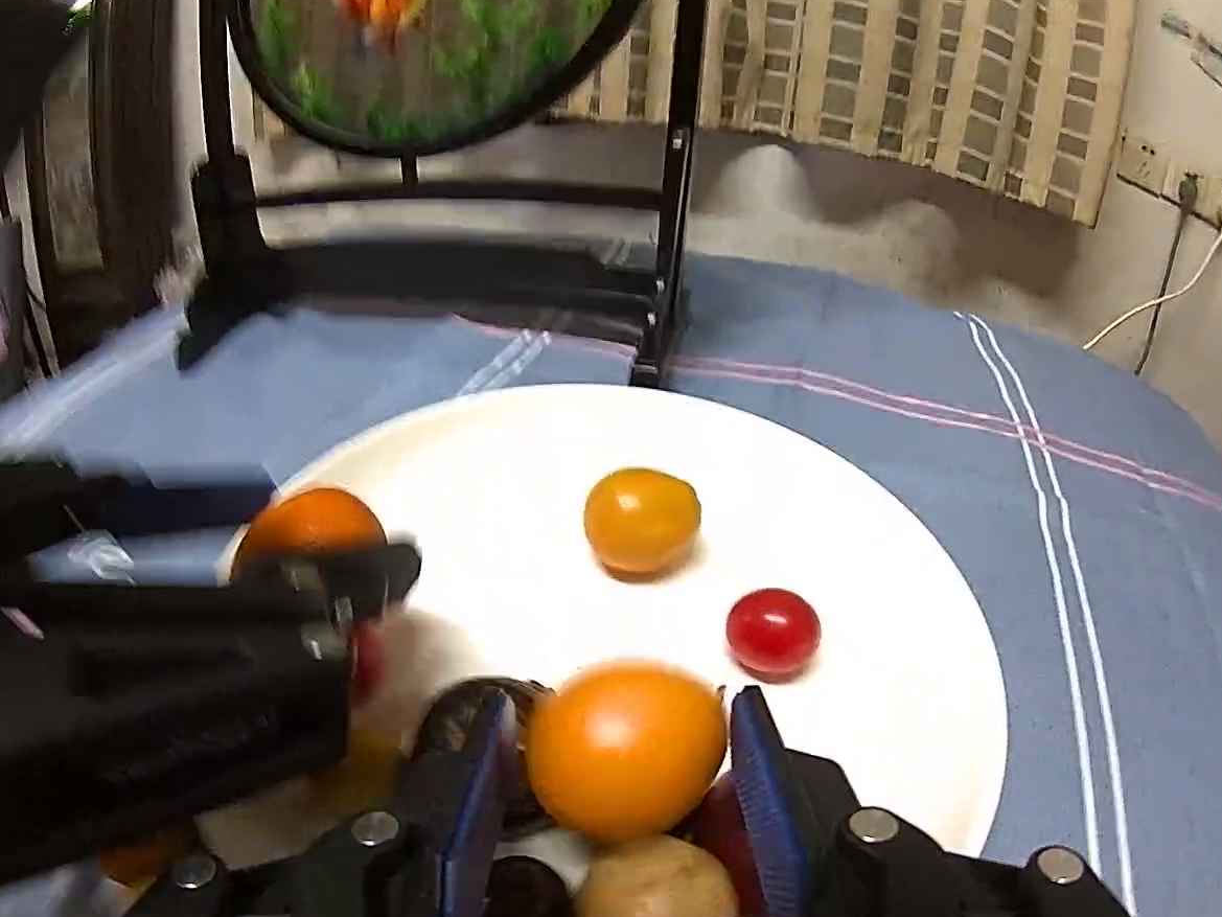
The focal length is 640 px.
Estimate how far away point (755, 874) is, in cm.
12.2
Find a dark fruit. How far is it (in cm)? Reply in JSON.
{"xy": [528, 904], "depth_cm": 12.0}
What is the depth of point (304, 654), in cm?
8.1
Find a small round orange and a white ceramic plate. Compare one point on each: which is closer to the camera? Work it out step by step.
Small round orange: at (638, 513), depth: about 21.7 cm
White ceramic plate: at (487, 480), depth: about 26.0 cm
Depths: 21.7 < 26.0
Closer to the camera: small round orange
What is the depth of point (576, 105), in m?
0.72
